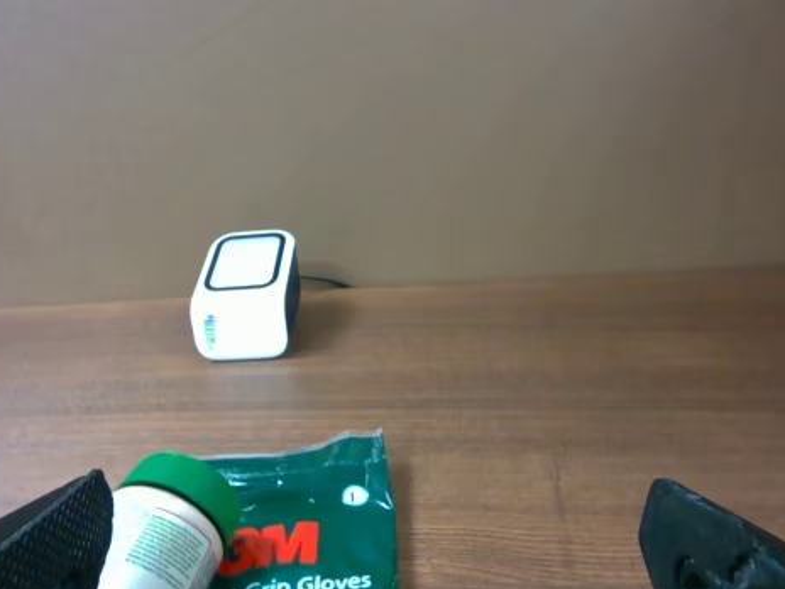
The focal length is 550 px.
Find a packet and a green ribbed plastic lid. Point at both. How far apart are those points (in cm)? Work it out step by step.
Packet: at (312, 552), depth ≈ 29.3 cm
Green ribbed plastic lid: at (181, 474), depth ≈ 28.2 cm
Gap across the image ≈ 8.0 cm
Depth gap = 29.3 - 28.2 = 1.1 cm
Straight-line distance = sqrt(gap across the image^2 + depth gap^2) = sqrt(8.0^2 + 1.1^2) = 8.1 cm
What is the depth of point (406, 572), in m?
0.295
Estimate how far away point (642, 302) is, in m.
0.546
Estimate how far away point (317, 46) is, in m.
0.531
